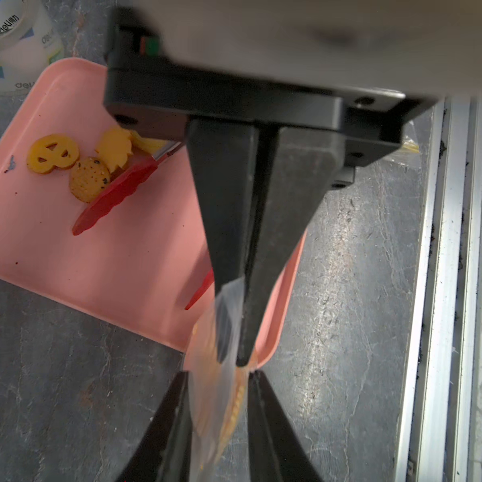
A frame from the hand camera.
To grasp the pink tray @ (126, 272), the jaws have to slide left.
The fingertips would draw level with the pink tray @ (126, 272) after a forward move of 143 mm.
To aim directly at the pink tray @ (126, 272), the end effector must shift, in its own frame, down.
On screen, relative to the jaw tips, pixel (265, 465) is lower.
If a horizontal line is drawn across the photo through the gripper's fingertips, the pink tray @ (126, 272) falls above it.
